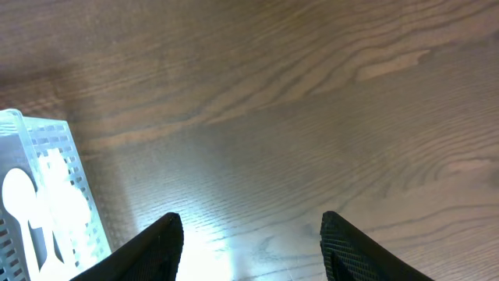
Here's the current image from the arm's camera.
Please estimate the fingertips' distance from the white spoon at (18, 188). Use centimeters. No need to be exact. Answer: 37 centimeters.
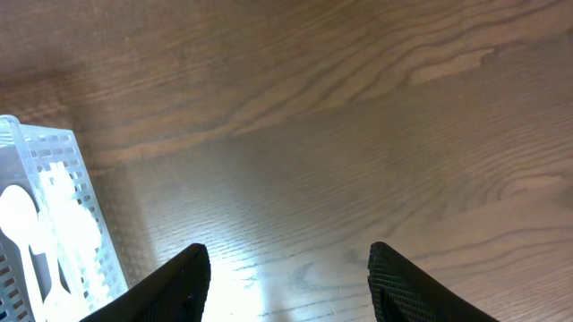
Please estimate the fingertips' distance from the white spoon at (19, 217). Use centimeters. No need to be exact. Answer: 37 centimeters.
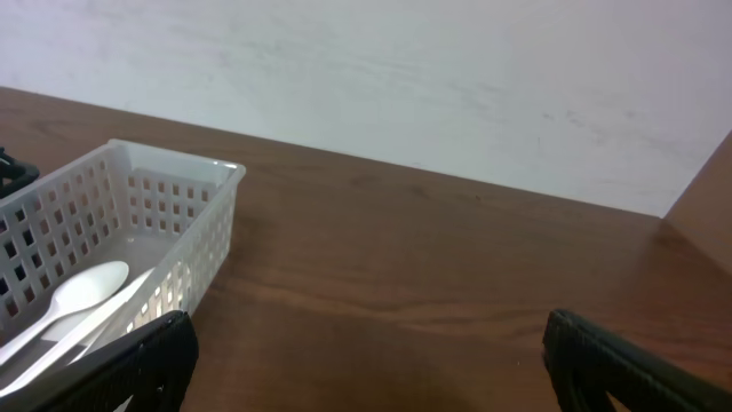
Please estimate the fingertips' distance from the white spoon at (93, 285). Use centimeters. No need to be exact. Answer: 29 centimeters.
